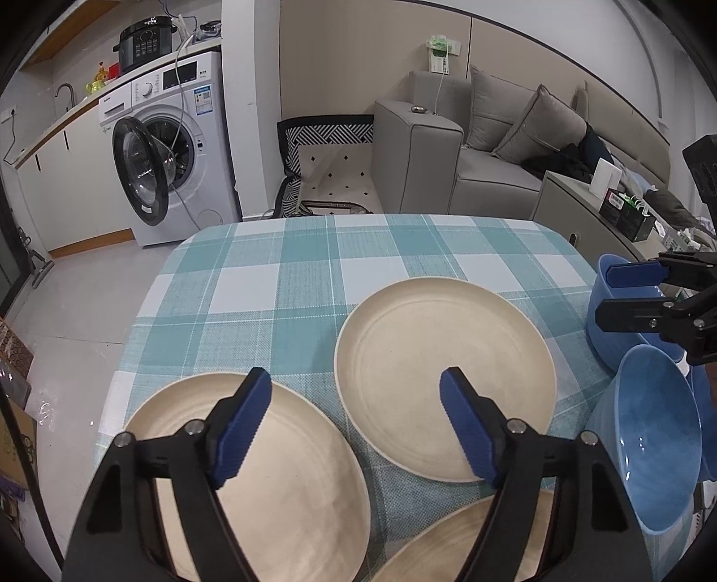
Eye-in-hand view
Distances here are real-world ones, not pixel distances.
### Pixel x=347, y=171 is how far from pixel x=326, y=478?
164.7 centimeters.

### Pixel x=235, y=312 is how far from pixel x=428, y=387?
20.5 centimeters.

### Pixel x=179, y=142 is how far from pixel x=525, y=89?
166.8 centimeters.

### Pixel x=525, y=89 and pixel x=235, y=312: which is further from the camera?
Pixel x=525, y=89.

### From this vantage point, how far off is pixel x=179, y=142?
79.4 centimeters.

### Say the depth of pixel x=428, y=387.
22.0 centimeters.

